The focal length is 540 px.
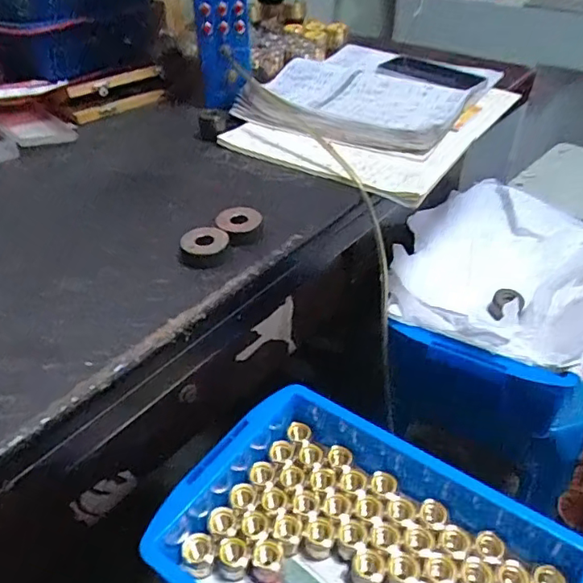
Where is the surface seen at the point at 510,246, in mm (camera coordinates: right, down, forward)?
(341, -69, 839)

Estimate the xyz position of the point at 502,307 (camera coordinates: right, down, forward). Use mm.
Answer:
(286, 21, 732)

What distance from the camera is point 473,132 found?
641 mm

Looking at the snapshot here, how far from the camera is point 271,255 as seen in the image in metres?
0.47

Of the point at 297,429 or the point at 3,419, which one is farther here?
the point at 297,429

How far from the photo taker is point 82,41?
0.79 meters

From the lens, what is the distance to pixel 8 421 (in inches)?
13.06

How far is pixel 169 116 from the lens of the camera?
2.177ft

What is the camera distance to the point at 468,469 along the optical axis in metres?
0.76

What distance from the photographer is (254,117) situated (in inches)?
26.54

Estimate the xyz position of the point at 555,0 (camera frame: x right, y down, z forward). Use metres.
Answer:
(0.612, -0.675, 1.253)

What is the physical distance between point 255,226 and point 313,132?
0.21 meters

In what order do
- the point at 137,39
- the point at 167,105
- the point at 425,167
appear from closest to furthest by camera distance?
the point at 425,167 → the point at 167,105 → the point at 137,39

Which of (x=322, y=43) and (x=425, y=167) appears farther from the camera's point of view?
(x=322, y=43)

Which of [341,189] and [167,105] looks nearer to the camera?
[341,189]

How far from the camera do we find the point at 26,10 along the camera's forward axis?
0.76 m

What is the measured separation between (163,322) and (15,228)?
0.684ft

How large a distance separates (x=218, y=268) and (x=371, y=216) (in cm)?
18.5

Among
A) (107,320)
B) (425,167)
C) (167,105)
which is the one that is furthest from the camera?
(167,105)

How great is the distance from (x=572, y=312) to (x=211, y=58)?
54.4 centimetres

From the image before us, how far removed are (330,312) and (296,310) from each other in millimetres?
46

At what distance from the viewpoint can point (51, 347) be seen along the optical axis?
38.1 centimetres

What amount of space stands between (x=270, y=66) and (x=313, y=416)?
49.8 cm
